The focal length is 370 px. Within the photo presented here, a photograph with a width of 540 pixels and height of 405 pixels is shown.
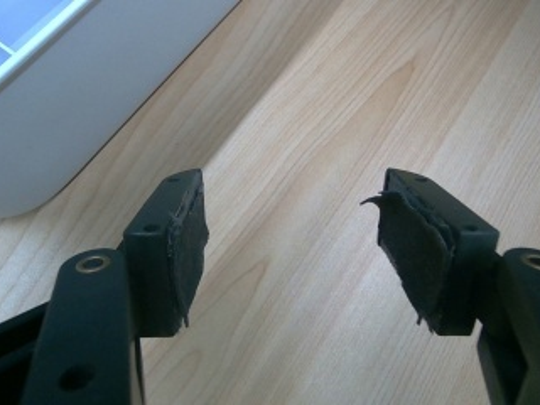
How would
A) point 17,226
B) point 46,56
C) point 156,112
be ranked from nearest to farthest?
point 46,56 < point 17,226 < point 156,112

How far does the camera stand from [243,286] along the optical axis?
6.58 inches

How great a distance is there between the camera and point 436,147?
19.9 cm

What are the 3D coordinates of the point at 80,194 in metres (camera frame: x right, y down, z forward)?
(-0.088, -0.004, 0.169)

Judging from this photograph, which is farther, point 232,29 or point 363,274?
point 232,29

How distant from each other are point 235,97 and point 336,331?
0.415 ft

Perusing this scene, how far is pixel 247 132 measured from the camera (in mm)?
187

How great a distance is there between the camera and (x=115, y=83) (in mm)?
147

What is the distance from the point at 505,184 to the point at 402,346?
0.106 meters

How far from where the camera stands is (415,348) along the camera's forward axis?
0.555 ft

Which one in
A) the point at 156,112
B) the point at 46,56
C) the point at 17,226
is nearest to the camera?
the point at 46,56

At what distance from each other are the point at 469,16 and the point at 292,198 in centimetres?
16.7

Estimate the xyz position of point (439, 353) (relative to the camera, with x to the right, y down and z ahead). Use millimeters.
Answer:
(79, 70, 170)

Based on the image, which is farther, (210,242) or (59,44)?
(210,242)

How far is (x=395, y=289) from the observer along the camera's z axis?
0.576 feet

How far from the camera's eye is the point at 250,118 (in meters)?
0.190

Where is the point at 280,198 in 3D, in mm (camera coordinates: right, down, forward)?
(5, -2, 180)

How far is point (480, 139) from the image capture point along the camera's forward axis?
20.4 centimetres

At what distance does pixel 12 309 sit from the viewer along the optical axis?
153mm

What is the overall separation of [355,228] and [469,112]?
3.94 inches

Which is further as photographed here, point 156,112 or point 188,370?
point 156,112

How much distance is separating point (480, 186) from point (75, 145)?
19.9cm
